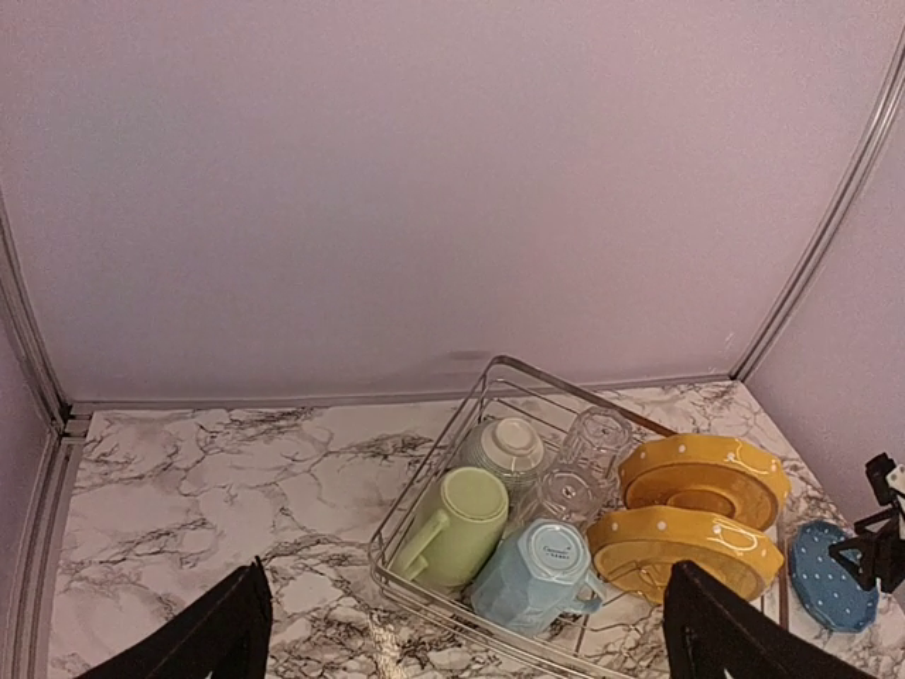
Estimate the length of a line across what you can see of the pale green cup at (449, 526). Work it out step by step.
Actual size ≈ 7.2 cm
Endpoints: (415, 511), (494, 547)
Size in pixels = √((494 - 415)² + (547 - 511)²) = 87 px
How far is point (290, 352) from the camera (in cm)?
55.0
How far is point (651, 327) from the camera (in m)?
0.711
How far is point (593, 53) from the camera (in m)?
0.409
